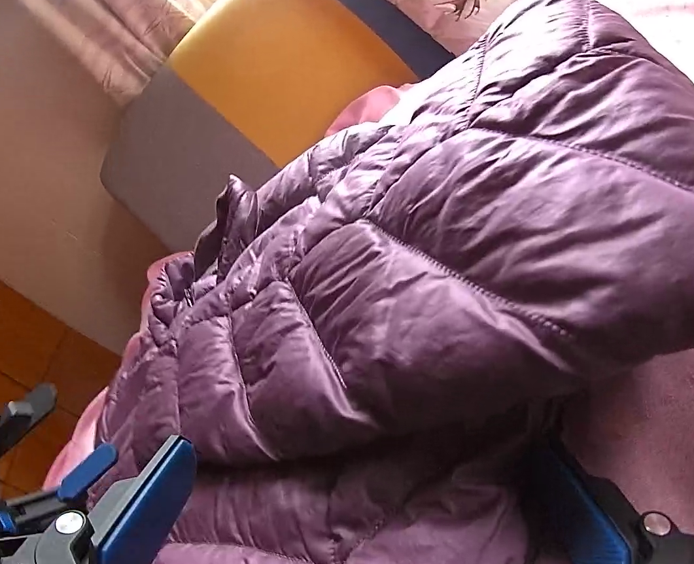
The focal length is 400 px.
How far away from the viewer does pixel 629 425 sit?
0.290 ft

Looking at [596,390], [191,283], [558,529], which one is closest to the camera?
[558,529]

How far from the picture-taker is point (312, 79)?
83.9 cm

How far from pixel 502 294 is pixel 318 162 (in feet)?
0.773

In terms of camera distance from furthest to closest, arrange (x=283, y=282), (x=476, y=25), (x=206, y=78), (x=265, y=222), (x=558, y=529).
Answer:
(x=206, y=78), (x=476, y=25), (x=265, y=222), (x=283, y=282), (x=558, y=529)

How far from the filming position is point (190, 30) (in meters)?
0.838

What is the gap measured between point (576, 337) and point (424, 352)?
0.034 m

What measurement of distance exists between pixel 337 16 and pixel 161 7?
500 millimetres

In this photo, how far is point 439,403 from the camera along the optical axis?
88 millimetres

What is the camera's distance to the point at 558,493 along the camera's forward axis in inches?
3.21

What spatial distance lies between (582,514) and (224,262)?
326mm

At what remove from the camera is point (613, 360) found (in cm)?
6.8

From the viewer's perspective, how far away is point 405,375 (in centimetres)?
9.2

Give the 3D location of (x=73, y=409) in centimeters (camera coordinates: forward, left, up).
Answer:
(120.0, 103.3, -44.4)

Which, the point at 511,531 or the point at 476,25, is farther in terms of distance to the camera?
the point at 476,25

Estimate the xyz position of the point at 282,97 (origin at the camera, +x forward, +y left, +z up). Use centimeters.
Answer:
(85.6, 14.8, 43.0)

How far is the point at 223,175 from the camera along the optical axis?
935mm

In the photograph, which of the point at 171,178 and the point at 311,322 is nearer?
the point at 311,322

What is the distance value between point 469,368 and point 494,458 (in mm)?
36

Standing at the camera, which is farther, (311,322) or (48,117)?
(48,117)

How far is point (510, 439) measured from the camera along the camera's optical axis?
99 millimetres

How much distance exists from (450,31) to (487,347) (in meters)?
0.833

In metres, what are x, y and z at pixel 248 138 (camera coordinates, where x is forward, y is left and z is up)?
(0.898, 0.232, 0.344)
